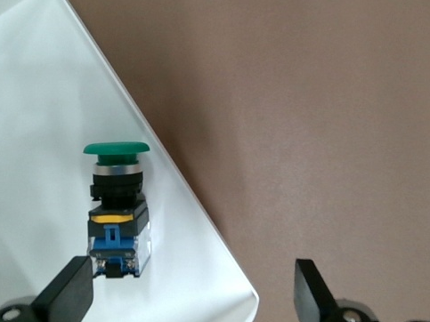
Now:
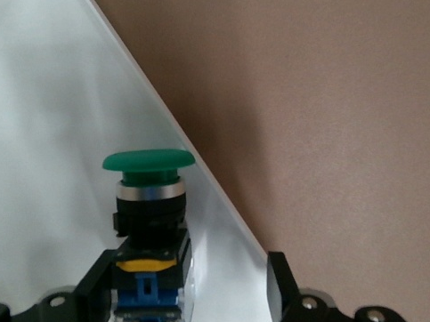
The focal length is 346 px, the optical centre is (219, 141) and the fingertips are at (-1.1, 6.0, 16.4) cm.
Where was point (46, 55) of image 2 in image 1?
[44, 71]
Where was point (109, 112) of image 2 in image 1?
[95, 115]
